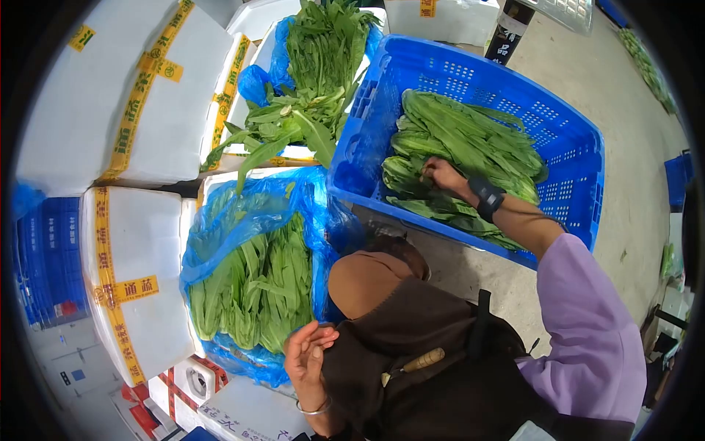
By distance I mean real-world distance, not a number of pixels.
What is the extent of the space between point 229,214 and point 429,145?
0.585 m

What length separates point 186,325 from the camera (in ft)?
1.970

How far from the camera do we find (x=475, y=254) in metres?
0.733

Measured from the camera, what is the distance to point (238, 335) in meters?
0.525

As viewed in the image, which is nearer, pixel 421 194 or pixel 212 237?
pixel 421 194

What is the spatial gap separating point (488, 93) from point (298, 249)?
0.633 m

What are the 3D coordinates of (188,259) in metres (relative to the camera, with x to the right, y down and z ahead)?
(-0.474, 0.071, 0.512)

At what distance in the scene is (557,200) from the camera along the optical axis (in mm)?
435

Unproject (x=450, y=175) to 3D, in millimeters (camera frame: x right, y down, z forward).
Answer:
(195, -121, 426)

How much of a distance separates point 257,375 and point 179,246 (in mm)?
494

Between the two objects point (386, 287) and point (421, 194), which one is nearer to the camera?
point (386, 287)

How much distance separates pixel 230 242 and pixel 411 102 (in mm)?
575

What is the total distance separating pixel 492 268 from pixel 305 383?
29.17 inches

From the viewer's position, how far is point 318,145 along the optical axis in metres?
0.518

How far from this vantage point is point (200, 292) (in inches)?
22.46

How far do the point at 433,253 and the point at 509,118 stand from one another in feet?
1.692

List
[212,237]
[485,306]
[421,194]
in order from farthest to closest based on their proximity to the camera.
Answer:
[212,237] > [421,194] > [485,306]

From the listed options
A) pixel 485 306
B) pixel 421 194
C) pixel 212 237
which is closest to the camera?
pixel 485 306

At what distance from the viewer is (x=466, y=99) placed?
0.486 metres

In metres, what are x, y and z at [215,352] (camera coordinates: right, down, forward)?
(-0.513, 0.431, 0.626)

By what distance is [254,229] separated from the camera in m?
0.444

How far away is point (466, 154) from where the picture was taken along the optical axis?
0.519m

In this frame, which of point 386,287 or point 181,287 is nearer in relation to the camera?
point 386,287
